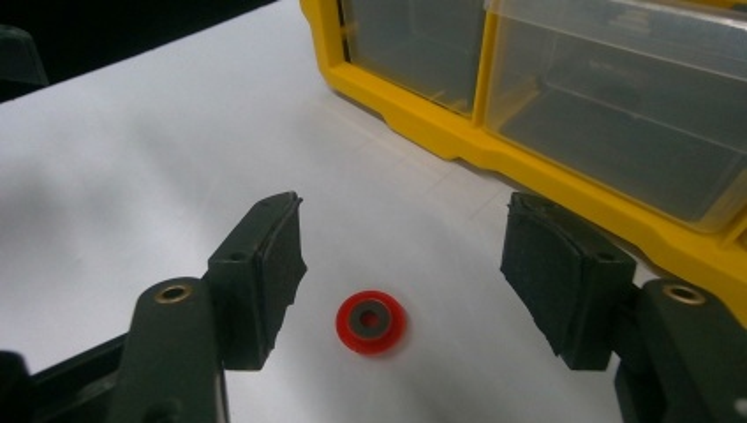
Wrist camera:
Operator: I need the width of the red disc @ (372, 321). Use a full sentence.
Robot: The real-world width of the red disc @ (372, 321) is close to 2.8 cm.
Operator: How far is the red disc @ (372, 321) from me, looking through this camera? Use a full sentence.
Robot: The image puts the red disc @ (372, 321) at a depth of 16.4 cm.
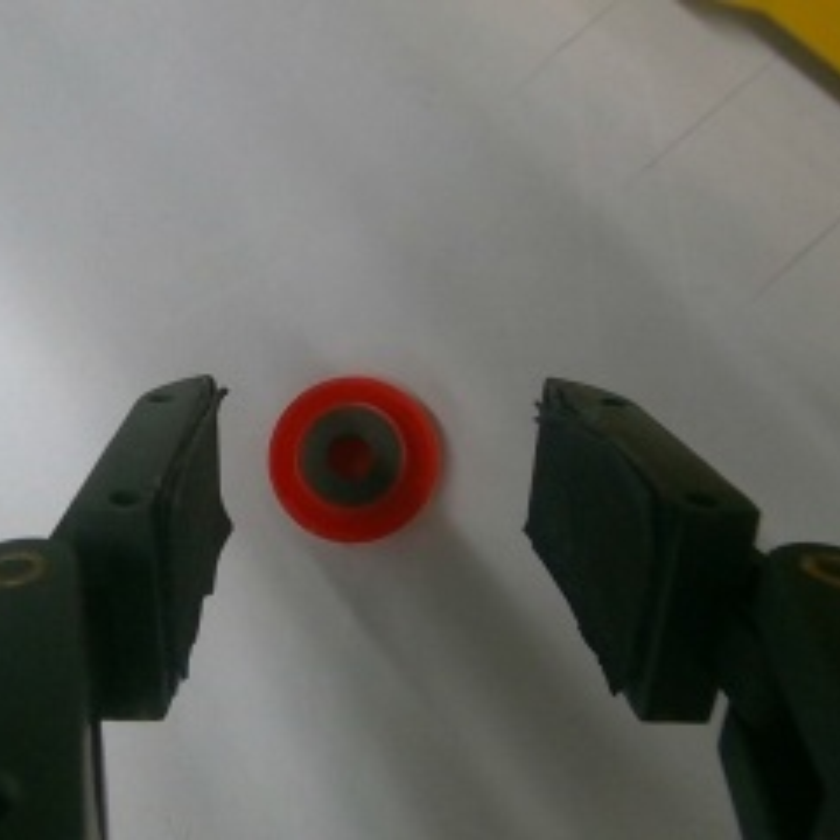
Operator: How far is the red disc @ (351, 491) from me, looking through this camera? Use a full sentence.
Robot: The image puts the red disc @ (351, 491) at a depth of 13.1 cm.
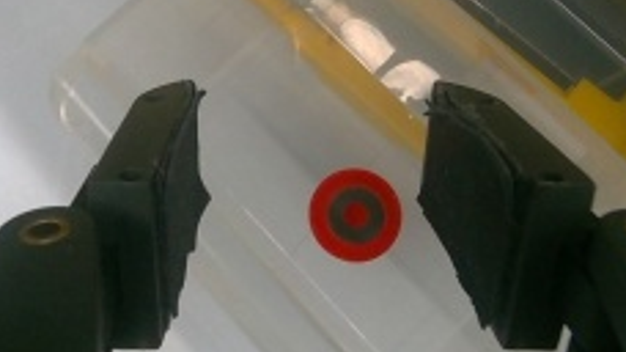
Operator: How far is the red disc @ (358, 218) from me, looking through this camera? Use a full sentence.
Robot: The image puts the red disc @ (358, 218) at a depth of 18.7 cm.
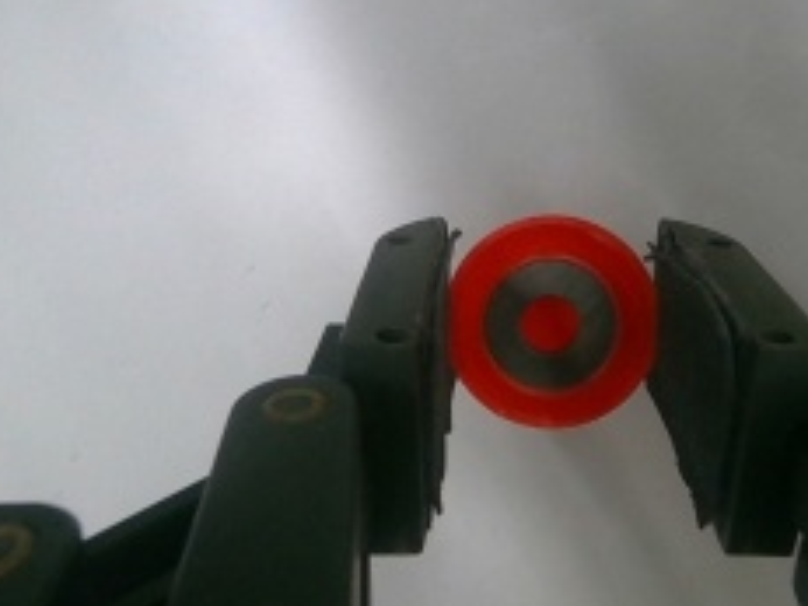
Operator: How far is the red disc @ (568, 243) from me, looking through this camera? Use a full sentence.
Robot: The image puts the red disc @ (568, 243) at a depth of 8.7 cm.
